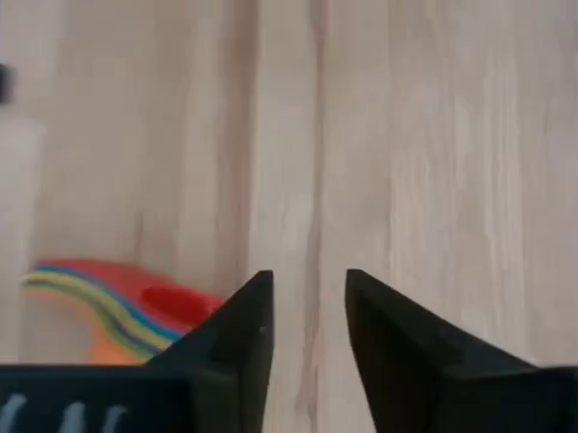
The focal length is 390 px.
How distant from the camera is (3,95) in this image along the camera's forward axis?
0.807 feet

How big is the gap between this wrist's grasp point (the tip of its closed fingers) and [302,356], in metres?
0.149

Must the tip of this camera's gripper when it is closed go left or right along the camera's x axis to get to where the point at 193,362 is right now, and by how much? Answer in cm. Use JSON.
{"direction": "left", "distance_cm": 1.9}

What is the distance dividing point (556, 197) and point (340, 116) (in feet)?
0.516

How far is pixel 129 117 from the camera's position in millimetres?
251

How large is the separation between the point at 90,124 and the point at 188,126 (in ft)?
0.210

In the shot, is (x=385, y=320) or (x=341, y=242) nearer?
(x=385, y=320)

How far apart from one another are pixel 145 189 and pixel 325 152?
120 millimetres

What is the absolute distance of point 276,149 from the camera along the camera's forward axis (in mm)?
257

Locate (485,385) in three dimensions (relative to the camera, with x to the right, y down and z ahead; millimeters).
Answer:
(24, 20, 47)

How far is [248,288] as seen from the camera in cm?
9.1

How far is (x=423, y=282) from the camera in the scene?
0.254m

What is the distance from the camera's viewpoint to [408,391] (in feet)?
0.221

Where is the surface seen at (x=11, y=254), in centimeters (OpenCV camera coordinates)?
(-17.4, 2.4, 23.4)

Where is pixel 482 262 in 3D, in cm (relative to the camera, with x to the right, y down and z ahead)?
(12.6, 3.0, 26.0)

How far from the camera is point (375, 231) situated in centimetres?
25.6

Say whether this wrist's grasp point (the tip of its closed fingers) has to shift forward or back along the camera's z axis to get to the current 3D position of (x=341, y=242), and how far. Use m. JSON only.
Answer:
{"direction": "forward", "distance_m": 0.143}

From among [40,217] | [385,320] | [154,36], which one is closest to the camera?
[385,320]

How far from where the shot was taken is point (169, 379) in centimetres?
3.4

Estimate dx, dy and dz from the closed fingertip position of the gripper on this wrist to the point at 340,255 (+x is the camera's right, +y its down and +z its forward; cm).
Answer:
(2.7, 0.6, 14.2)

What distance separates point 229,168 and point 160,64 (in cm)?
8.6

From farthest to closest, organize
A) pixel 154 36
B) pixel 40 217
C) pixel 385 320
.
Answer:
pixel 154 36 > pixel 40 217 > pixel 385 320

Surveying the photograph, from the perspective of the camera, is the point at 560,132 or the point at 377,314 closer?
the point at 377,314

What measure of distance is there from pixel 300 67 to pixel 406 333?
0.232m

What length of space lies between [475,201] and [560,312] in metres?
0.090

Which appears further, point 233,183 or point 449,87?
point 449,87

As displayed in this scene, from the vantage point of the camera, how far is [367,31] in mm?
274
